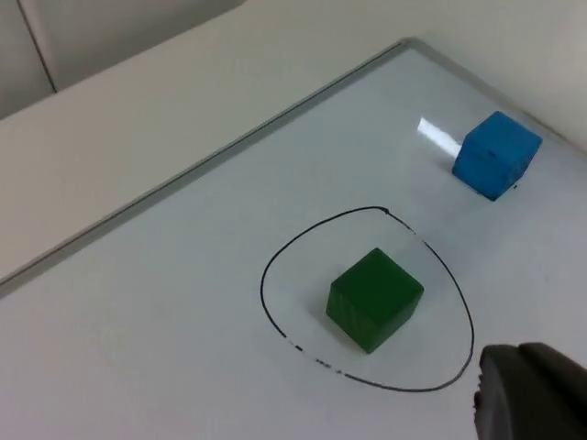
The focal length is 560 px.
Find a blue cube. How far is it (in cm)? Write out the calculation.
Location: (495, 155)
Endpoints: (473, 188), (516, 122)
Span in pixels = √((516 − 473)² + (188 − 122)²) = 79 px
True span ≈ 6.8 cm
Distance from the camera = focal length × true span ÷ span in pixels = 560 × 6.8 ÷ 79 = 48.2 cm
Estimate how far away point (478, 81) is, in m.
0.62
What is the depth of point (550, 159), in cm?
55.4
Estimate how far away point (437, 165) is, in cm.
54.4
